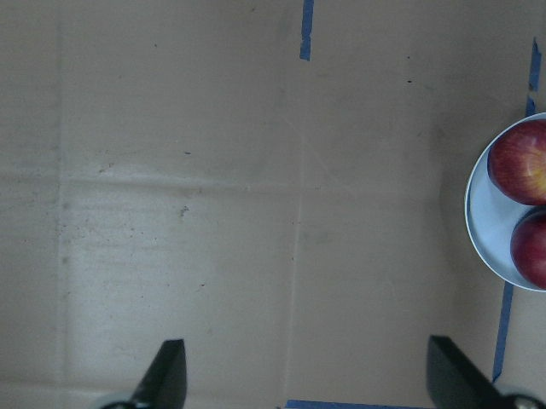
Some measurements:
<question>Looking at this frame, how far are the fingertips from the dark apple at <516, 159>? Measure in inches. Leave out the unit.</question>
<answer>11.3</answer>
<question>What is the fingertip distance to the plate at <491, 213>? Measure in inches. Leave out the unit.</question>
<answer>12.7</answer>
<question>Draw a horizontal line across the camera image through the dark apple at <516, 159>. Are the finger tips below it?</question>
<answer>yes</answer>
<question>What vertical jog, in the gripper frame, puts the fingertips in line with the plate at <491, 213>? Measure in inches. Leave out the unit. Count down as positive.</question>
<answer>-1.0</answer>
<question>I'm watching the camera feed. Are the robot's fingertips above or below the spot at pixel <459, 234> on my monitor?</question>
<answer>below</answer>
